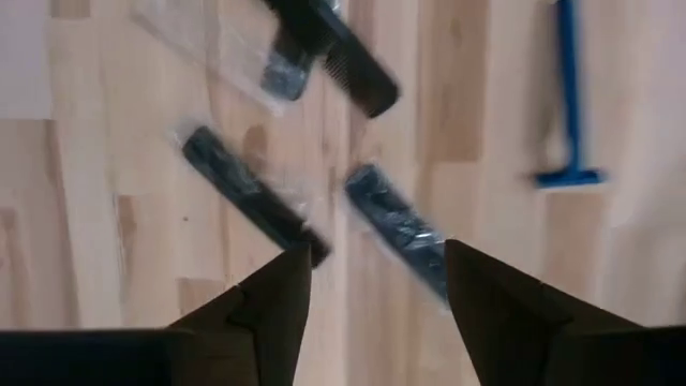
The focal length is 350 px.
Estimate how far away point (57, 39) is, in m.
0.244
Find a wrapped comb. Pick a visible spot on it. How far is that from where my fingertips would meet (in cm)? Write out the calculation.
Where the fingertips would meet: at (382, 252), depth ≈ 10.9 cm
Wrapped comb: at (402, 232), depth ≈ 23.7 cm
Ahead = object depth - fingertip depth = 23.7 - 10.9 = 12.8 cm
Right of the fingertips ≈ 2.6 cm
Down from the fingertips ≈ 0.8 cm
Straight-line distance = √(ahead² + right² + down²) = √(12.8² + 2.6² + 0.8²) = 13.1 cm
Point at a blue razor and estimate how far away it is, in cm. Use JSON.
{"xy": [567, 97], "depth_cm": 20.8}
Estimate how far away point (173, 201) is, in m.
0.255
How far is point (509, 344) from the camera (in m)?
0.070
